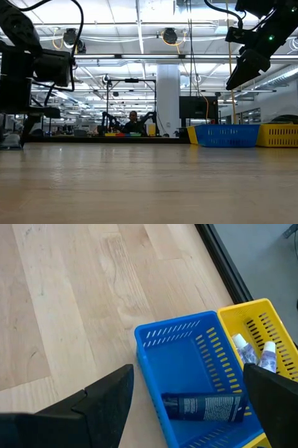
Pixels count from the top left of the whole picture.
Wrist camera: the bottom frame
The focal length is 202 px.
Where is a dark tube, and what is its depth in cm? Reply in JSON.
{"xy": [205, 407], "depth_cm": 22.2}
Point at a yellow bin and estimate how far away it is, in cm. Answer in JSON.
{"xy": [280, 342], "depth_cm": 30.1}
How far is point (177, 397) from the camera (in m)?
0.22
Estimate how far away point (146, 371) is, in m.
0.21
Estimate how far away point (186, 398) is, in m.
0.22
